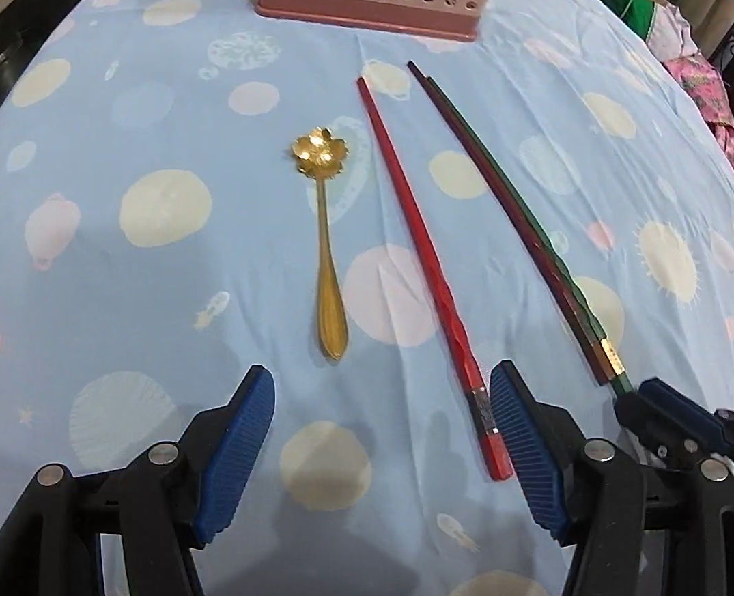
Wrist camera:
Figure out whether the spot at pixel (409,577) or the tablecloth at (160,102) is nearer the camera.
the spot at pixel (409,577)
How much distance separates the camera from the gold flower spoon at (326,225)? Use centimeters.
19 cm
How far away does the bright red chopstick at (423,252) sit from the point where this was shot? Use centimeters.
19 cm
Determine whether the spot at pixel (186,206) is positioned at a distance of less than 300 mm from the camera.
yes
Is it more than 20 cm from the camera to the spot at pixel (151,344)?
no
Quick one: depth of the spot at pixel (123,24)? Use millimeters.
238 mm
